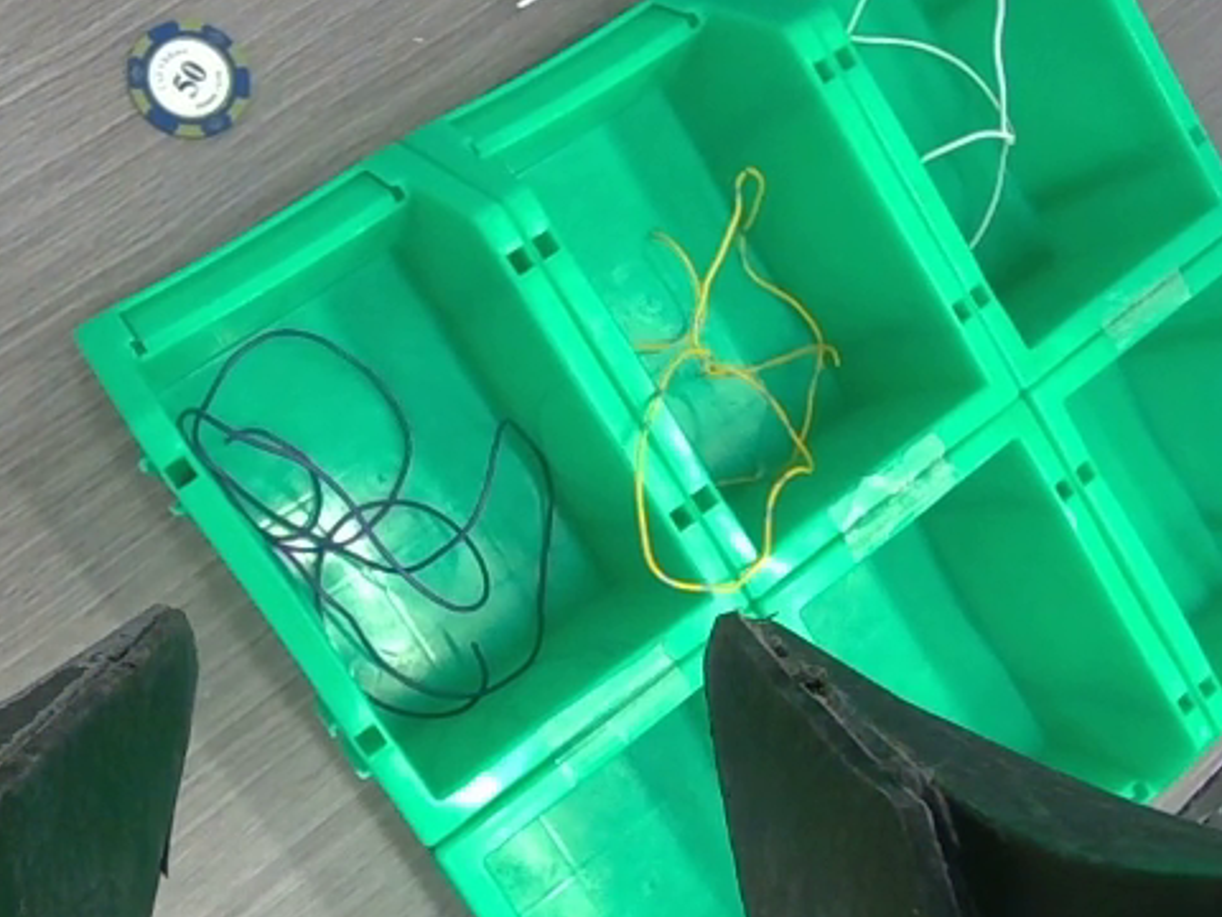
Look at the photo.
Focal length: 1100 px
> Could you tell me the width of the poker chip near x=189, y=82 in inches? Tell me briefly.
The poker chip near x=189, y=82 is approximately 1.6 in in width.
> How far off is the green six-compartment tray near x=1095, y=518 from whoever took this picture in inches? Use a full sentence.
Along the camera's viewing axis, the green six-compartment tray near x=1095, y=518 is 14.3 in out.
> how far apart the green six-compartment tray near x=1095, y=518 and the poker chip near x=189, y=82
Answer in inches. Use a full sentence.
In the real scene, the green six-compartment tray near x=1095, y=518 and the poker chip near x=189, y=82 are separated by 13.3 in, point to point.
